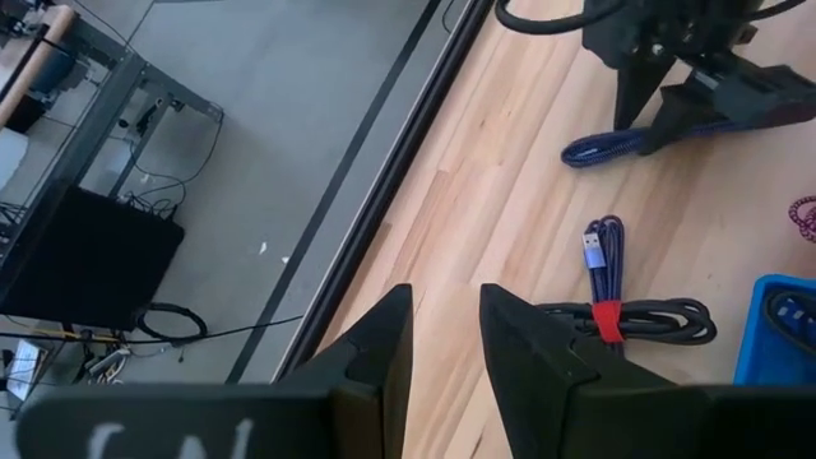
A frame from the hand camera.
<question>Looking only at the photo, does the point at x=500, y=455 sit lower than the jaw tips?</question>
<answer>Yes.</answer>
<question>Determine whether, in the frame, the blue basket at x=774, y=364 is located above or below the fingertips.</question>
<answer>In the frame, the blue basket at x=774, y=364 is below the fingertips.</answer>
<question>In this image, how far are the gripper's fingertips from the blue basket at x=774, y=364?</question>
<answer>9.5in away.</answer>
